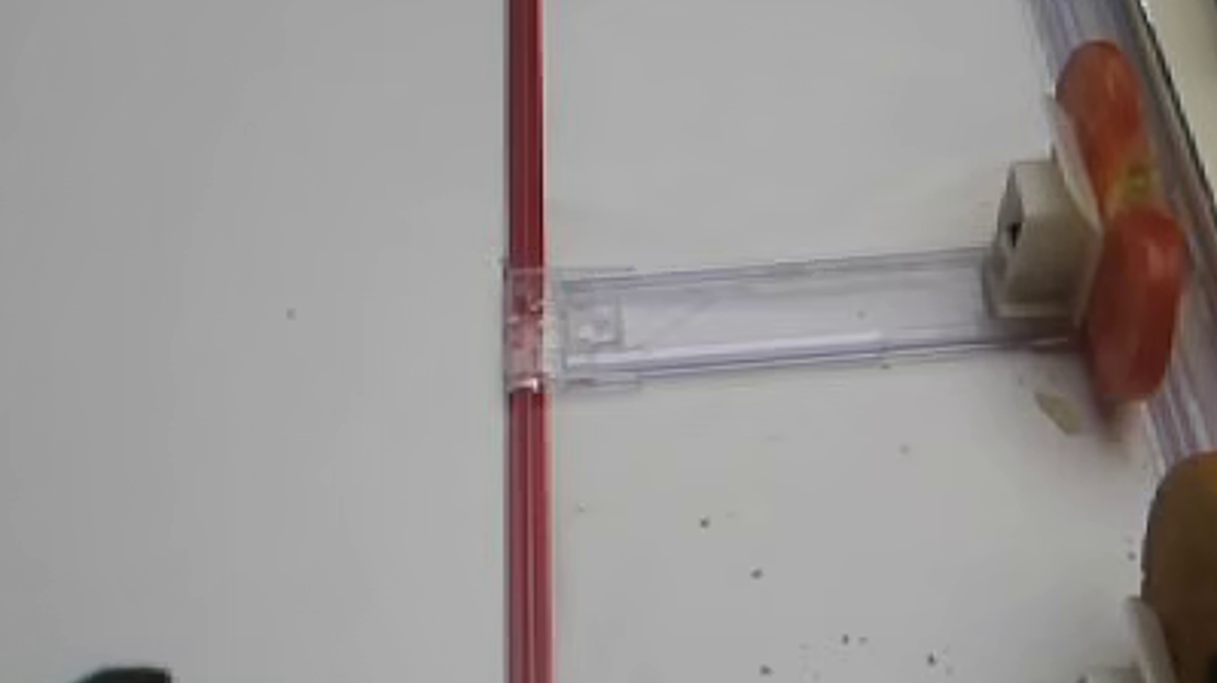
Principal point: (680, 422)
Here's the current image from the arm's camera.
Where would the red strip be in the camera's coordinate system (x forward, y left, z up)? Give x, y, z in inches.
[14.3, 1.4, -1.7]
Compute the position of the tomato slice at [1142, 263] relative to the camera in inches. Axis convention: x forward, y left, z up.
[13.5, -4.1, 1.4]
